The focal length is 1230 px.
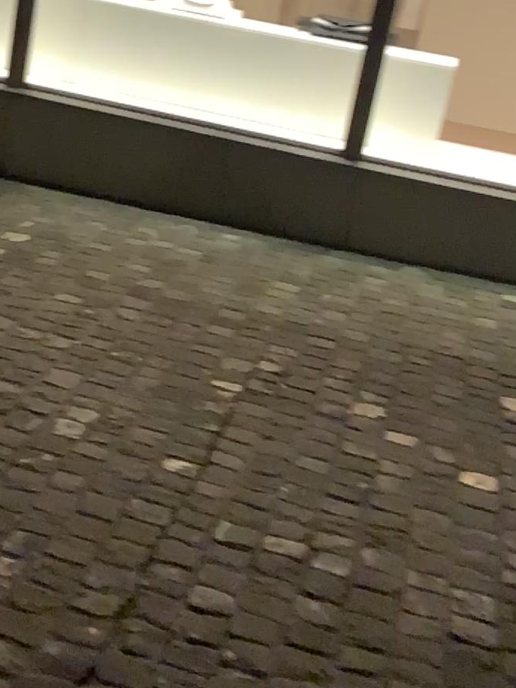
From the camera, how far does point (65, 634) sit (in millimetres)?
2352

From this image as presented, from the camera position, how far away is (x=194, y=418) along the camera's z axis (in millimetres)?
3368

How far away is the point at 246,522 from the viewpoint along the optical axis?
2893 mm

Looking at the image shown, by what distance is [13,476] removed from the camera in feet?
9.41

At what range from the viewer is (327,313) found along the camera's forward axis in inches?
173

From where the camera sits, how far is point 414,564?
2862mm

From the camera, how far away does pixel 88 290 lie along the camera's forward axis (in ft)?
13.6

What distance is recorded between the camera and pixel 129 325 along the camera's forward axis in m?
3.92

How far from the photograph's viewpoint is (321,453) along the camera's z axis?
10.9 feet
